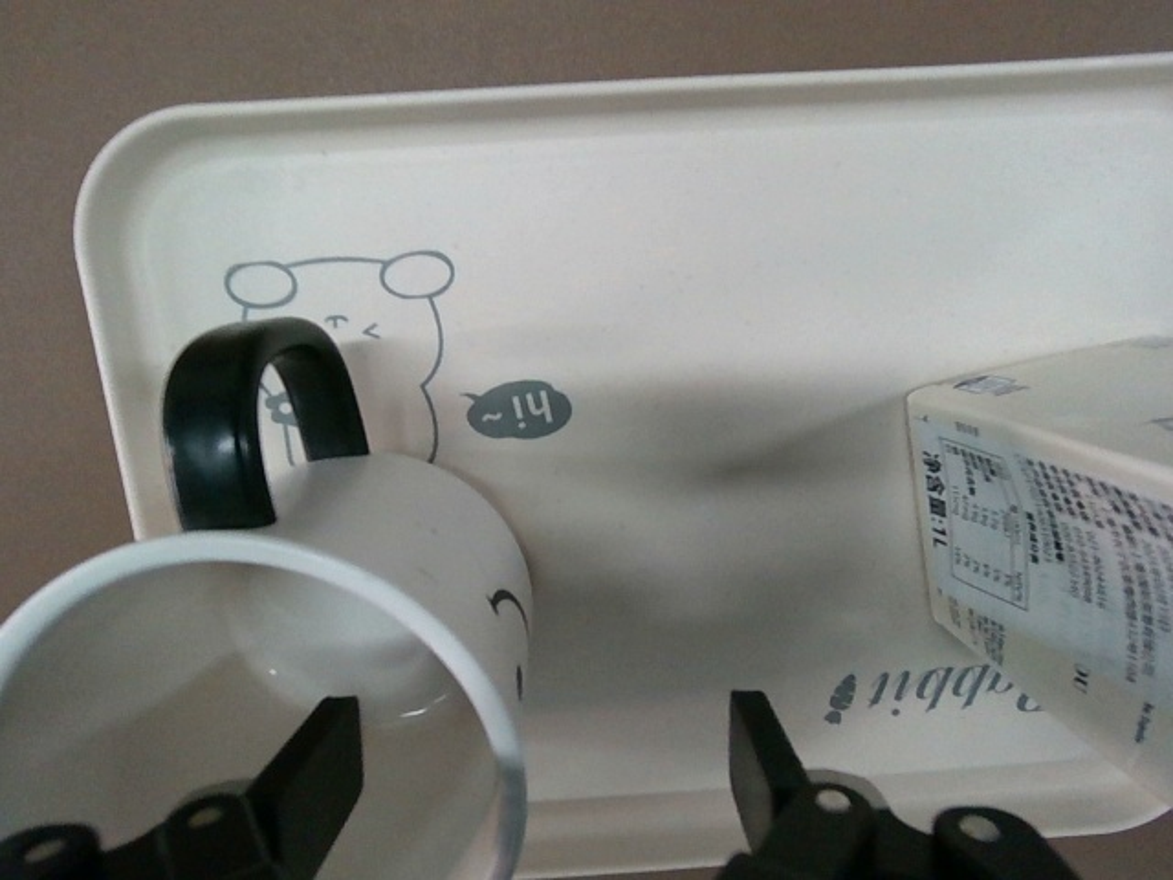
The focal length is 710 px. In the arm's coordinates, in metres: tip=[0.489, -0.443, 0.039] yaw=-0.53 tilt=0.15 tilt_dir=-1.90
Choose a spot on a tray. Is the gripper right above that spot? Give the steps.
Tray: pixel (649, 307)
Spot straight below the gripper: (552, 628)
Gap right in the picture: about 0.029 m
Gap up in the picture: about 0.091 m
Picture right, in the arm's axes = (cos(yaw), sin(yaw)) = (cos(-0.53), sin(-0.53)) = (0.863, -0.506)
Picture up, in the arm's axes = (-sin(yaw), cos(yaw)) = (0.506, 0.863)
Move = gap right * picture right + gap up * picture up = 0.029 * (0.863, -0.506) + 0.091 * (0.506, 0.863) = (0.071, 0.064) m
New position = tip + move = (0.489, -0.443) + (0.071, 0.064) = (0.560, -0.379) m
Distance to move = sqrt(0.071^2 + 0.064^2) = 0.096 m
Lined up (within 0.02 m)? 0.096 >= 0.02, so no
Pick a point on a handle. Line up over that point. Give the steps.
Handle: pixel (213, 384)
Spot straight below the gripper: (552, 628)
Gap right in the picture: about -0.054 m
Gap up in the picture: about 0.082 m
Picture right, in the arm's axes = (cos(yaw), sin(yaw)) = (cos(-0.53), sin(-0.53)) = (0.863, -0.506)
Picture up, in the arm's axes = (-sin(yaw), cos(yaw)) = (0.506, 0.863)
Move = gap right * picture right + gap up * picture up = -0.054 * (0.863, -0.506) + 0.082 * (0.506, 0.863) = (-0.005, 0.098) m
New position = tip + move = (0.489, -0.443) + (-0.005, 0.098) = (0.484, -0.345) m
Distance to move = sqrt((-0.005)^2 + 0.098^2) = 0.098 m
Lined up to begin with (within 0.02 m)? 0.098 >= 0.02, so no
